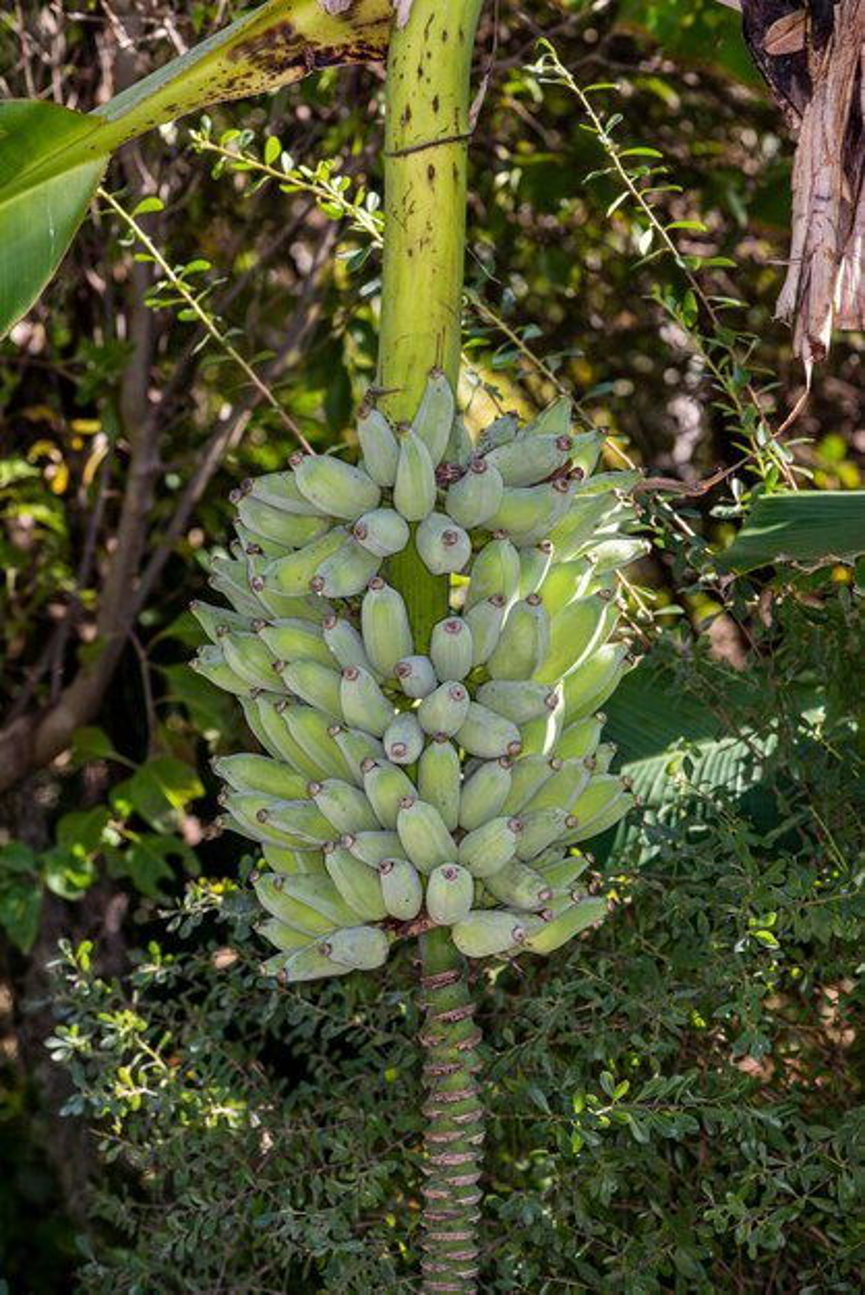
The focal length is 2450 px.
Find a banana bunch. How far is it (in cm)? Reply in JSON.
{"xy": [441, 710], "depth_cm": 213.9}
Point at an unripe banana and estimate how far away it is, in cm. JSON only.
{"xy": [385, 627], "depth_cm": 216.9}
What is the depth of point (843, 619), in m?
2.693
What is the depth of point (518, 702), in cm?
219.4
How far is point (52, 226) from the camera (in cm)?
237.9
